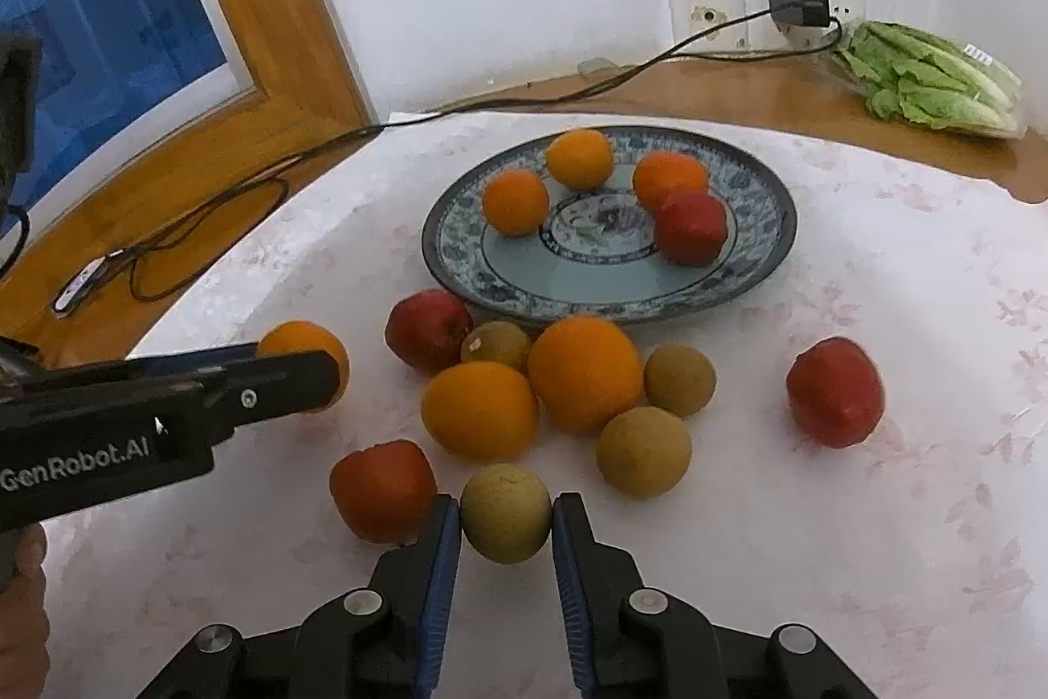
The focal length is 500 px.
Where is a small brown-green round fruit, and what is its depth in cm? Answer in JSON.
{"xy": [505, 513], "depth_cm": 11.2}
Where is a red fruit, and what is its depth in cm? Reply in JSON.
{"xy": [382, 489], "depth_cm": 13.4}
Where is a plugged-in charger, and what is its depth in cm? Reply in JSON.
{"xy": [797, 7], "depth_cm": 31.0}
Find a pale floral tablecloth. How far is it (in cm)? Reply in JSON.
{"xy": [909, 566], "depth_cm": 10.1}
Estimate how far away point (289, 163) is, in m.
0.446
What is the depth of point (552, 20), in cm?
39.4
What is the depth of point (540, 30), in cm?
40.2
